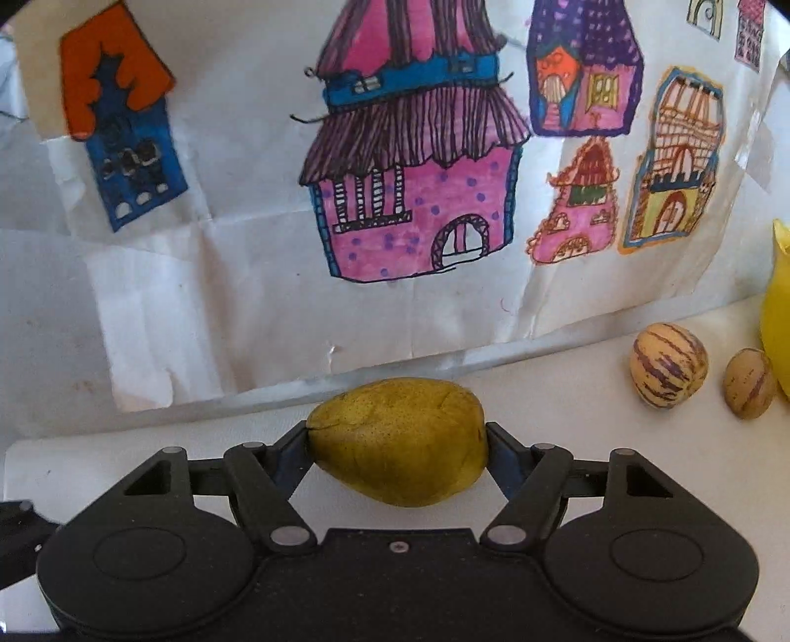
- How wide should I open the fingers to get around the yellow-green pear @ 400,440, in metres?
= 0.061
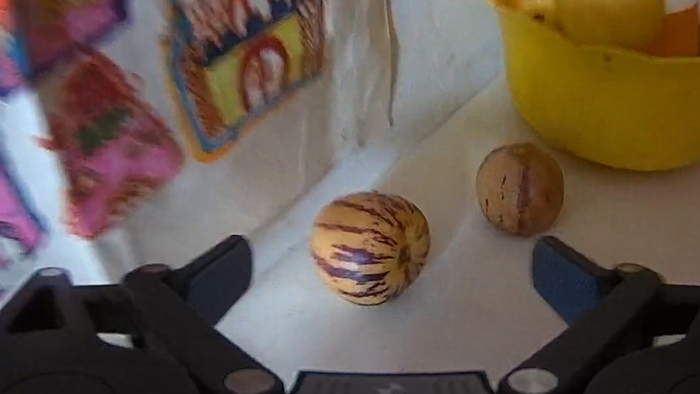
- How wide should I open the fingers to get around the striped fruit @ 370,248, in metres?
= 0.053
